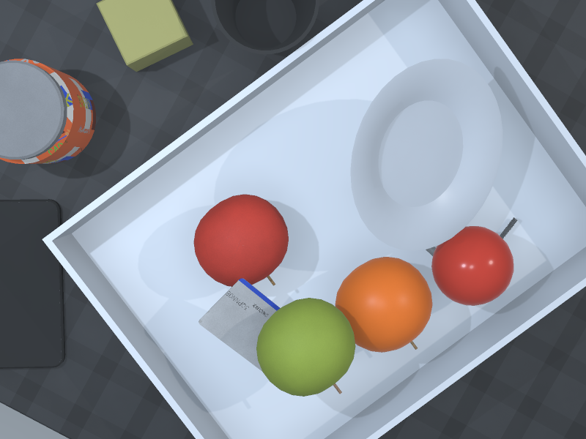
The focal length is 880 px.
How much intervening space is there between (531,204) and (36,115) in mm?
437

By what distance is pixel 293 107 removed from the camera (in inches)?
31.13

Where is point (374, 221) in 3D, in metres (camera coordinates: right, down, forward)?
(0.065, 0.001, 0.702)

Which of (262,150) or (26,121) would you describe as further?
(262,150)

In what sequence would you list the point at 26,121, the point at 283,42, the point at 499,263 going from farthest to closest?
the point at 283,42
the point at 499,263
the point at 26,121

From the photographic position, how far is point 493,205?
80.2 cm

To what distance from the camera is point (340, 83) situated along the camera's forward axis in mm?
790

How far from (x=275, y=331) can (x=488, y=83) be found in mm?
301

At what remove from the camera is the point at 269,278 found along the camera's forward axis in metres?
0.758

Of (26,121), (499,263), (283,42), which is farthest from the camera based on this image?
(283,42)

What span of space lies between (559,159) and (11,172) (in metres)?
0.488

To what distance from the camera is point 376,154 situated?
2.279 feet

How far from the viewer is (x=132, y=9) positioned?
72.9cm

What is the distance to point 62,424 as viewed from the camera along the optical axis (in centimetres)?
80.7

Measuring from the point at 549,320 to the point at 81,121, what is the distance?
454 mm

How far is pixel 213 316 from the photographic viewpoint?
736 millimetres

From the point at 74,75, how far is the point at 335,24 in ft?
0.795

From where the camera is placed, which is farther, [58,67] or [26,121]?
[58,67]

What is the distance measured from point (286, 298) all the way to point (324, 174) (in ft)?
0.386

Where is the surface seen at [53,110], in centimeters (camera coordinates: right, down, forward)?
(-18.2, -8.4, 67.3)

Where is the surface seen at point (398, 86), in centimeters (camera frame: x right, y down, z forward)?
(8.2, -10.3, 68.0)

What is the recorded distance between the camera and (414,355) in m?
0.809

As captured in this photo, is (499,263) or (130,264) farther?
(130,264)
